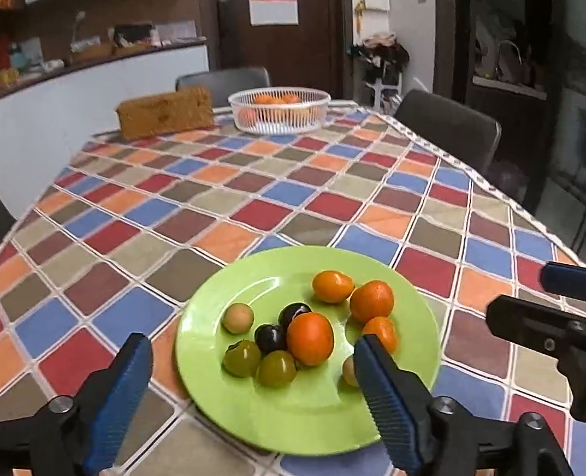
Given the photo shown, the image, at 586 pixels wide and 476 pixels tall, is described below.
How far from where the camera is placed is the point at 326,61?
2.20m

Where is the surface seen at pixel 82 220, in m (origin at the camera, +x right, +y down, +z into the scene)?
(-0.329, -0.030, 0.454)

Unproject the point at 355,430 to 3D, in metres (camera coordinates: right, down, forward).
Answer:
(0.045, 0.126, 0.195)

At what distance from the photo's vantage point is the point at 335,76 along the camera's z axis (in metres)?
2.23

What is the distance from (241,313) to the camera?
27.0cm

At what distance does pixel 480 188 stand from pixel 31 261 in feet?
2.46

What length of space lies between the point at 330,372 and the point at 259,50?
229.4 cm

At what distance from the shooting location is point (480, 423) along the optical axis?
0.232ft

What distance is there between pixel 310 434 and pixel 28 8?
7.553 feet

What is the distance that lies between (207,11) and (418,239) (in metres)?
1.99

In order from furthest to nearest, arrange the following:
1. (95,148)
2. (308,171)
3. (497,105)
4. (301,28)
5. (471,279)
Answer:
1. (301,28)
2. (497,105)
3. (95,148)
4. (308,171)
5. (471,279)

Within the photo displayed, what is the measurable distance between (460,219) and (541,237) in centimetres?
14.8

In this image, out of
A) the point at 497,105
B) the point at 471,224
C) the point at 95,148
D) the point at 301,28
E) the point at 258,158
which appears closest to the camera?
the point at 471,224

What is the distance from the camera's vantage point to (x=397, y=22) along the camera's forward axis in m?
1.85

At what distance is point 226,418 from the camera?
0.20m

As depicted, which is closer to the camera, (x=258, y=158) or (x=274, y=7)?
(x=258, y=158)

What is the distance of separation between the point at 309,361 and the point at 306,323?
0.03 meters

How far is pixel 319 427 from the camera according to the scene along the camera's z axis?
19.9 cm

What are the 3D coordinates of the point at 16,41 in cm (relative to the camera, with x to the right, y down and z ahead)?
(-171.4, -131.5, 132.0)

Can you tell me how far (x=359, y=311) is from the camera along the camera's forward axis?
0.906 feet

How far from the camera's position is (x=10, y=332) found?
25.9 cm

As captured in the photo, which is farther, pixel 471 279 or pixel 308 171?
pixel 308 171

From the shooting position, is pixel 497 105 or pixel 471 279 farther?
pixel 497 105
